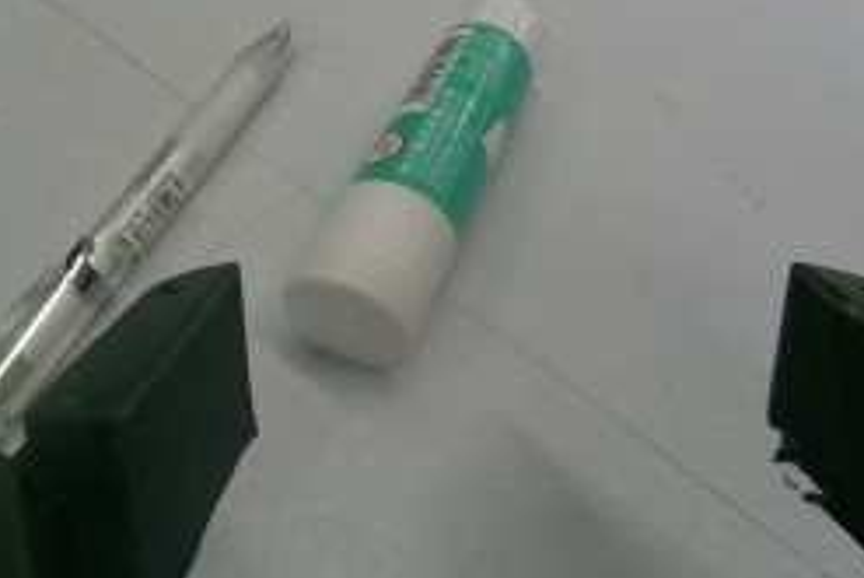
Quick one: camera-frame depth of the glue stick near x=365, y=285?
13.4 centimeters
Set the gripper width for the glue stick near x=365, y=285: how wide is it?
2.3 centimeters
